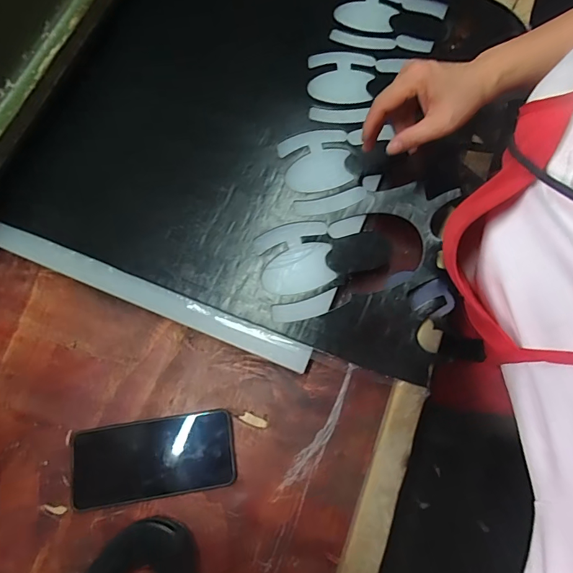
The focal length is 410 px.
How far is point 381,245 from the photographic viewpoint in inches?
18.22

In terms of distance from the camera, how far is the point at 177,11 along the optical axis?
563 millimetres

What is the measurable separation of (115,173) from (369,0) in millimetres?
414

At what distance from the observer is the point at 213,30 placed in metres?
0.598

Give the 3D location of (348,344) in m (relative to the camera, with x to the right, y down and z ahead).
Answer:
(0.067, 0.062, 0.439)

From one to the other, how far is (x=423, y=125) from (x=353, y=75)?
0.190m

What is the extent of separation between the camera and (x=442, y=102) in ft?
1.223

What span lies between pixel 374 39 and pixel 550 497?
1.782ft

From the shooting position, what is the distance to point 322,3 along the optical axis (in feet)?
1.930

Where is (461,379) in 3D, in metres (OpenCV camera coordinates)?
(0.240, 0.128, 0.556)

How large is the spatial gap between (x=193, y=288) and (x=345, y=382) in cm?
19.6

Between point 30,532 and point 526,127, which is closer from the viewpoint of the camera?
point 526,127

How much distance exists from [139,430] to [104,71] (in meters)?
0.420

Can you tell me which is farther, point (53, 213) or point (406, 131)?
point (53, 213)

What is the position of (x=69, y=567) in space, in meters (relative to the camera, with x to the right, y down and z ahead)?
(-0.208, 0.270, 0.406)

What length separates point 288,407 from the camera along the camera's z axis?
1.480 feet

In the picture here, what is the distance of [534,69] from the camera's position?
369mm

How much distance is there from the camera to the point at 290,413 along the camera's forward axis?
450 millimetres

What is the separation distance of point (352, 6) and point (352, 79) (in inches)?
4.68

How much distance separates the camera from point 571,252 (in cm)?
23.9

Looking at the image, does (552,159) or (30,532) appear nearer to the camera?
(552,159)

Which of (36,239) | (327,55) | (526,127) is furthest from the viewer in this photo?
(327,55)

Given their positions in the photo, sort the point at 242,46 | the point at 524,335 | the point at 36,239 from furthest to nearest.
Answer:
the point at 242,46 > the point at 36,239 > the point at 524,335
